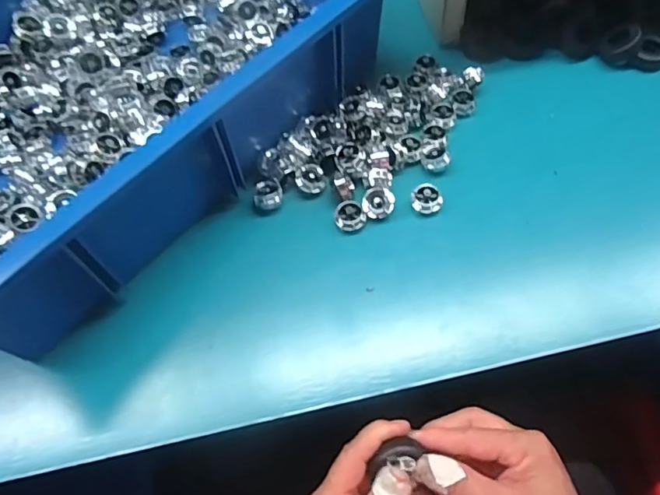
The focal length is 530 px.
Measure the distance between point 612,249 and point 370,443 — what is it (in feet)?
0.80

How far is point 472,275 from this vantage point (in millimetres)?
404

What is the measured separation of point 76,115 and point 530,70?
1.391 feet

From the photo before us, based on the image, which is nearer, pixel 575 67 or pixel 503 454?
pixel 503 454

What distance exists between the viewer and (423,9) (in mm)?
561

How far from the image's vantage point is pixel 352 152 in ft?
1.44

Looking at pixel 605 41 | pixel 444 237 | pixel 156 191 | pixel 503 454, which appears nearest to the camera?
pixel 503 454

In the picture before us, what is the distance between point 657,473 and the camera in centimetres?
59.5

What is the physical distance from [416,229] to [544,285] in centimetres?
10.6

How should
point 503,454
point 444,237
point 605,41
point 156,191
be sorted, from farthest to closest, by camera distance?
point 605,41
point 444,237
point 156,191
point 503,454

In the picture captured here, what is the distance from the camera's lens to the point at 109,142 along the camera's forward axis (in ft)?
1.41

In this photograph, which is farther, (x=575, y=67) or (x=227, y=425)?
(x=575, y=67)

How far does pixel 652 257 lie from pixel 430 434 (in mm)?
229

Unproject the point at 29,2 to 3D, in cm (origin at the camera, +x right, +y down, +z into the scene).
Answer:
(-28.5, -23.2, 50.8)

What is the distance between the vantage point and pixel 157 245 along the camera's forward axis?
42.7 cm

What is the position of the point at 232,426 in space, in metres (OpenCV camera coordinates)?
(-0.067, 0.123, 0.364)

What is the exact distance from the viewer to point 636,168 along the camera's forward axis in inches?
17.96

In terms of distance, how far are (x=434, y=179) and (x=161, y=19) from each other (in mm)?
337

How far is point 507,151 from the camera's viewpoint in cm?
46.2

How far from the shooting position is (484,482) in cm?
33.4

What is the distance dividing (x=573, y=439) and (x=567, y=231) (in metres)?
0.36

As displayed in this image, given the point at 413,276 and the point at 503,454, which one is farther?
the point at 413,276

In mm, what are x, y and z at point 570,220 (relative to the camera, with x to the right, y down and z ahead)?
(195, -22, 425)
